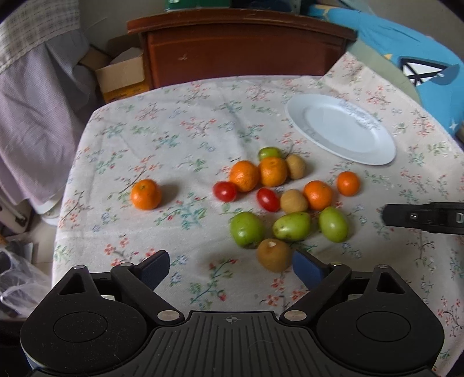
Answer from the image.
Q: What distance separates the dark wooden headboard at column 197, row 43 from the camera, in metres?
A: 0.327 m
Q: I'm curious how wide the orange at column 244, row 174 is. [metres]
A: 0.031 m
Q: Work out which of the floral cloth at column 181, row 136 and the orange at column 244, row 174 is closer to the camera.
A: The orange
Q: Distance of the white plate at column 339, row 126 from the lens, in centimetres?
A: 32.8 cm
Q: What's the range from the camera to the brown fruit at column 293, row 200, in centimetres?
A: 20.5 cm
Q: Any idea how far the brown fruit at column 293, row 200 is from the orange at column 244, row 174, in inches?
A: 2.2 in
